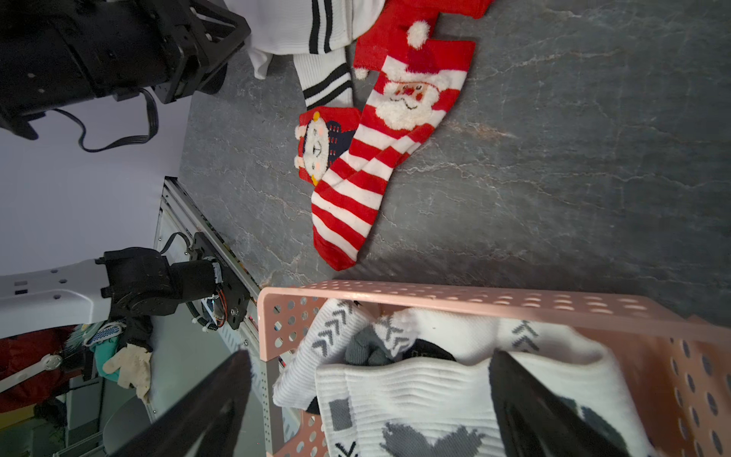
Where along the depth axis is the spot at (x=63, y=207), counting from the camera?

0.519 meters

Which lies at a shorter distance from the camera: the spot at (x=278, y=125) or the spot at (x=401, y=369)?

the spot at (x=401, y=369)

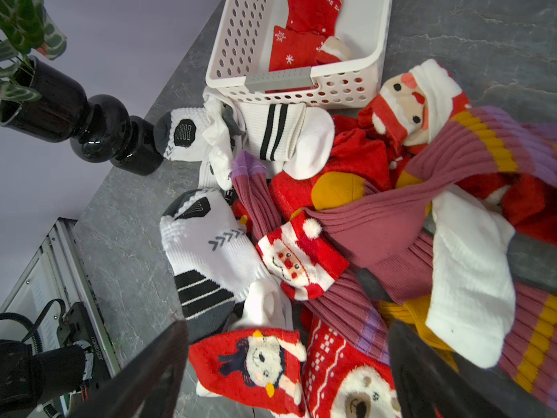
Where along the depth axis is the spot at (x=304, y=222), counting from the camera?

0.246 meters

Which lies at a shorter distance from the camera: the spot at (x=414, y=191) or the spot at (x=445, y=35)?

the spot at (x=414, y=191)

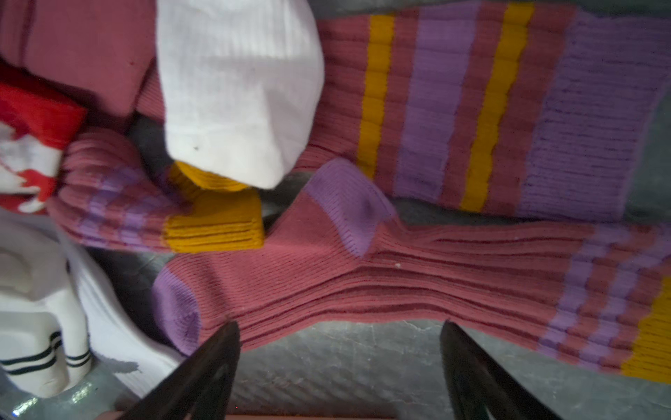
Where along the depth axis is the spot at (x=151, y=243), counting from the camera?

0.101 meters

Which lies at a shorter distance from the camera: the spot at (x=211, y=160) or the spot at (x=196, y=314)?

the spot at (x=211, y=160)

